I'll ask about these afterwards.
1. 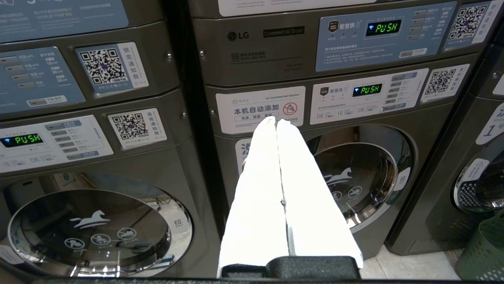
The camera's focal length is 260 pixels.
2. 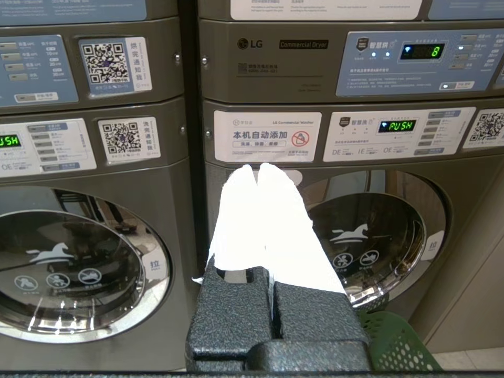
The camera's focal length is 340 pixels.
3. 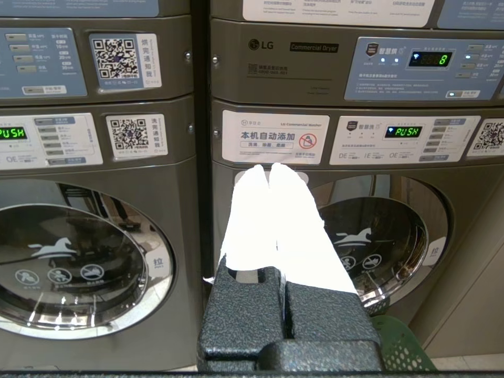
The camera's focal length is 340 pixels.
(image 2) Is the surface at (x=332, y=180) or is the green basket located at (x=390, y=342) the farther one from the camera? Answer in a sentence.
Of the surface at (x=332, y=180) and the green basket located at (x=390, y=342), the one sitting further away is the green basket located at (x=390, y=342).
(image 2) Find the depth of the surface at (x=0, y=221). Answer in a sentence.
From the lens, the surface at (x=0, y=221) is about 66.1 centimetres away.
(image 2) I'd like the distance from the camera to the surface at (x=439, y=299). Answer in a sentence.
From the look of it, the surface at (x=439, y=299) is 109.3 centimetres from the camera.
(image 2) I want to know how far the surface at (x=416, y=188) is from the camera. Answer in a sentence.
The depth of the surface at (x=416, y=188) is 76.5 centimetres.
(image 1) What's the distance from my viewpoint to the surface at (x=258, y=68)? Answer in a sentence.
From the lens, the surface at (x=258, y=68) is about 50.5 centimetres away.
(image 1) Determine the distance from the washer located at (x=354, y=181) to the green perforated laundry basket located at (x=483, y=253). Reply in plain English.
Straight-line distance, the washer located at (x=354, y=181) to the green perforated laundry basket located at (x=483, y=253): 62.6 centimetres.
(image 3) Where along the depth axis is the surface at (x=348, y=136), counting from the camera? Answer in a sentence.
Relative to the camera, the surface at (x=348, y=136) sits at a depth of 63.3 centimetres.
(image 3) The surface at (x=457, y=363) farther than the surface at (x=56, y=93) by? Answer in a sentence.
From the viewpoint, the surface at (x=457, y=363) is farther than the surface at (x=56, y=93) by approximately 74.5 centimetres.
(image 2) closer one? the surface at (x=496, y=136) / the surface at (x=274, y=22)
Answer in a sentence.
From the camera's viewpoint, the closer of the surface at (x=496, y=136) and the surface at (x=274, y=22) is the surface at (x=274, y=22).
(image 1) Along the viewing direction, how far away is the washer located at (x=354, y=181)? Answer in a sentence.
The estimated depth of the washer located at (x=354, y=181) from the camera is 81.4 centimetres.
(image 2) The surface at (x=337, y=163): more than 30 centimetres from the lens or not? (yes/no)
yes
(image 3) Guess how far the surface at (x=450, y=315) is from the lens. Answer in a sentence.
The estimated depth of the surface at (x=450, y=315) from the camera is 109.3 centimetres.
